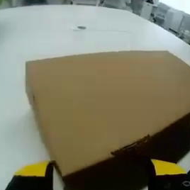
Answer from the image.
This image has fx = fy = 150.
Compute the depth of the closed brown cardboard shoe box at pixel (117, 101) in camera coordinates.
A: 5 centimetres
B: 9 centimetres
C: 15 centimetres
C
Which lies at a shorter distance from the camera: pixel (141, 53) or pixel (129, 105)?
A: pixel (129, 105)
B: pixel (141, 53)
A
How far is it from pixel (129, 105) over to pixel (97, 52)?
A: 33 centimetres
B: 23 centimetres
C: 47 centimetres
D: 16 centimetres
A
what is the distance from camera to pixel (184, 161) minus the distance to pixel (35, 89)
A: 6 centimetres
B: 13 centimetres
A
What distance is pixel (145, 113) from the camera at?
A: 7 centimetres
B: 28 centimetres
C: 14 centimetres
C
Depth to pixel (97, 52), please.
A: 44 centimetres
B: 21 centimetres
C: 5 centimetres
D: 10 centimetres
A
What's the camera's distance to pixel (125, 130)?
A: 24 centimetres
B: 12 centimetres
B
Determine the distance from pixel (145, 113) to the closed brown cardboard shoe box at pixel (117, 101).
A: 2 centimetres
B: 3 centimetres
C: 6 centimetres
B
